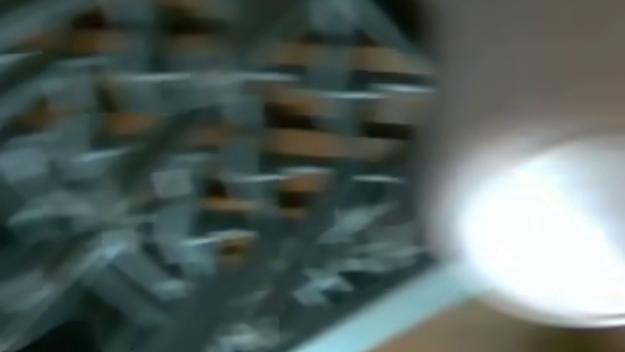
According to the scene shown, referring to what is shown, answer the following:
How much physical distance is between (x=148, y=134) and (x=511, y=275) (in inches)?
7.16

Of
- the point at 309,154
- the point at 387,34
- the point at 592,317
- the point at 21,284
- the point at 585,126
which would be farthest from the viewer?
the point at 21,284

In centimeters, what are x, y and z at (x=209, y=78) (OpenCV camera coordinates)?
(-3.6, -3.5, 21.9)

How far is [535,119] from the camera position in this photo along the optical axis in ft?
0.302

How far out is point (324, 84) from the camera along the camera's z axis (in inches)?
7.86

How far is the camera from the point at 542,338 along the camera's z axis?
0.847 feet

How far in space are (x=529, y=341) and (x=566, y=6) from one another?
19.7cm

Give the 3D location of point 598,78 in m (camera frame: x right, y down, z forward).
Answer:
(0.045, -0.015, 0.090)

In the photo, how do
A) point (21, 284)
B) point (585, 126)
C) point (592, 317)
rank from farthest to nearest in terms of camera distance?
point (21, 284)
point (592, 317)
point (585, 126)

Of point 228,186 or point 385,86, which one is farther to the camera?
point 228,186

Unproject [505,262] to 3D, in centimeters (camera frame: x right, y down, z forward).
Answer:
(3.5, 1.6, 10.6)

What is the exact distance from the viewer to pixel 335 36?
193mm

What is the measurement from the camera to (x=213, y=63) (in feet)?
0.712

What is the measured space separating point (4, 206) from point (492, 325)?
23.3 cm

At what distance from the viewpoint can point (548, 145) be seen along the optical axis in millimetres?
91

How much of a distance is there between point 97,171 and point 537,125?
22.1cm

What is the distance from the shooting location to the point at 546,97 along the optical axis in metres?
0.093

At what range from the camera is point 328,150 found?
0.226 metres

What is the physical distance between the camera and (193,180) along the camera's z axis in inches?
10.04

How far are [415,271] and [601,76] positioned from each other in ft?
0.467

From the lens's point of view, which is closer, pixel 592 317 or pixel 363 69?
pixel 592 317

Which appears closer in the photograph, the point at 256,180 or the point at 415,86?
the point at 415,86

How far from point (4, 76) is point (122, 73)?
4.9 centimetres
